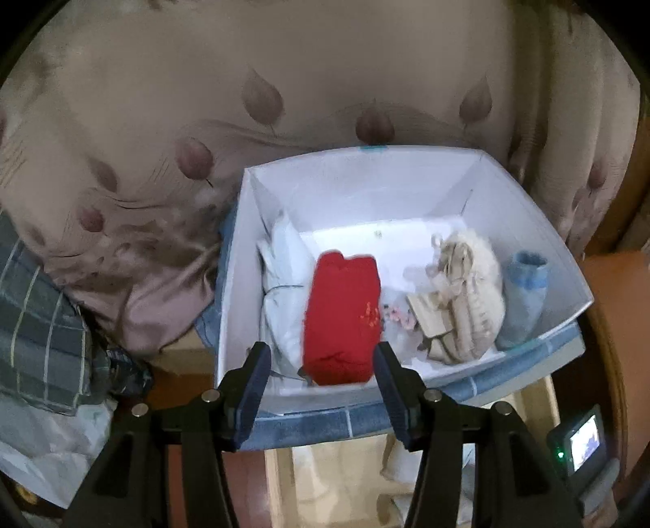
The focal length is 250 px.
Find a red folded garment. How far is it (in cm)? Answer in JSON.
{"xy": [341, 317], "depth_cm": 18.9}
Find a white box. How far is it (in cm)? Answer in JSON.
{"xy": [528, 227], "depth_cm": 19.6}
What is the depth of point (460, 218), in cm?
32.7
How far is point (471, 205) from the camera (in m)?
0.297
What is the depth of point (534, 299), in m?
0.167
